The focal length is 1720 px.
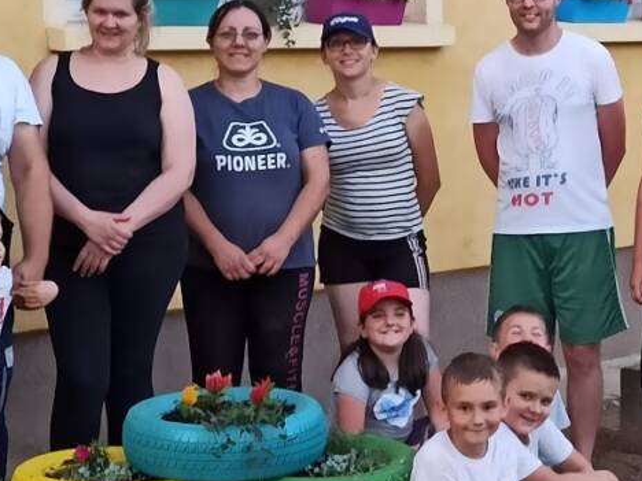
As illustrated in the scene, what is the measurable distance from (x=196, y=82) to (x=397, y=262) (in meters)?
1.47

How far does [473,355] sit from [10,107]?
1685mm

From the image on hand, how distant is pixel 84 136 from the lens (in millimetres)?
5502

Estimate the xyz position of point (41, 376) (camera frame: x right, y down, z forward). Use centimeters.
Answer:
(-109, 53, 670)

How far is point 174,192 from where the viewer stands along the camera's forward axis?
5495 mm

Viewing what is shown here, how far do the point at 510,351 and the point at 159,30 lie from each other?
260cm

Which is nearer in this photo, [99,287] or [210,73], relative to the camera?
[99,287]

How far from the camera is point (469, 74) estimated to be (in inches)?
332

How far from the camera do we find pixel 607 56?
20.6 feet

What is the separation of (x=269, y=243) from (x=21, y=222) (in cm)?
87

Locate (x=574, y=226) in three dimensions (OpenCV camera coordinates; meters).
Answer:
(0.91, -0.05, 6.20)

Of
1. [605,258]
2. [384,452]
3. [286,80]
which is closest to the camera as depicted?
[384,452]

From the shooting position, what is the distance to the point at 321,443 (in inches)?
203

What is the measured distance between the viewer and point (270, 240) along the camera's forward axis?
576 centimetres

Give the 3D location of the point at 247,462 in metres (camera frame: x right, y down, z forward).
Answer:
(-0.21, 0.64, 4.97)

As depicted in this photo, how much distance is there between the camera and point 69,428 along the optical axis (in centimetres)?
555

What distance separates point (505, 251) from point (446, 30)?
6.85 feet

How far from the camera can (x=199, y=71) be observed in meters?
7.16

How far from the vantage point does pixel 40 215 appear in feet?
17.4

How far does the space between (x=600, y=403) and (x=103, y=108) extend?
217 centimetres

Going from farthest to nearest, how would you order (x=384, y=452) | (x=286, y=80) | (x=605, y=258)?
(x=286, y=80) > (x=605, y=258) > (x=384, y=452)

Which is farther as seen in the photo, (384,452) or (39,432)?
(39,432)
